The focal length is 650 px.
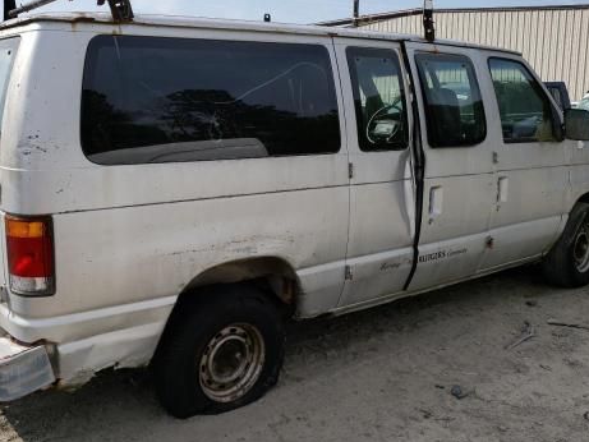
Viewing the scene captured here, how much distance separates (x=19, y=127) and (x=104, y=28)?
627mm

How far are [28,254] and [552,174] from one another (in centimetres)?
433

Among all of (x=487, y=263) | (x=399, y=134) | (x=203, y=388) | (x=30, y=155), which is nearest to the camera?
(x=30, y=155)

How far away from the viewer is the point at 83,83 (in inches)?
116

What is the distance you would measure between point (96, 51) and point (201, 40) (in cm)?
59

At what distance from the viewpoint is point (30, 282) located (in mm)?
2877

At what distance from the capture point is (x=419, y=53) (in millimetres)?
4516

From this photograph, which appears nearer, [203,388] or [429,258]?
[203,388]

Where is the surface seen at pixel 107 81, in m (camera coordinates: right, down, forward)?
(-0.89, -0.66, 3.02)

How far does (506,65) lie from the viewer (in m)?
5.26

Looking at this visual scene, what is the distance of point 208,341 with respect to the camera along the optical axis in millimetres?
3503

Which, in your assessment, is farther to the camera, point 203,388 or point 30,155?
point 203,388

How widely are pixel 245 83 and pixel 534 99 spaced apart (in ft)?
9.65

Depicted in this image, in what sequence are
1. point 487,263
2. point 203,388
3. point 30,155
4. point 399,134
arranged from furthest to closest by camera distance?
1. point 487,263
2. point 399,134
3. point 203,388
4. point 30,155

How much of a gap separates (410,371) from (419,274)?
0.67m

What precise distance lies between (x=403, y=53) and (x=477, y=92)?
815 millimetres

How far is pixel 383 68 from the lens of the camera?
4.27 meters

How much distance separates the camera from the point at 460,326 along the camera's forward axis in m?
5.19

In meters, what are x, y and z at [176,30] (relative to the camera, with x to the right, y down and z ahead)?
(-0.60, -0.97, 3.26)

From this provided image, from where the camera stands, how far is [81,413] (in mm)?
3702

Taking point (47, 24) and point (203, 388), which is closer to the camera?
point (47, 24)

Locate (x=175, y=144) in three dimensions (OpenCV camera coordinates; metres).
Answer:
(-0.60, -0.38, 3.23)

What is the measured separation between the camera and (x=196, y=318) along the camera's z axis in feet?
11.2
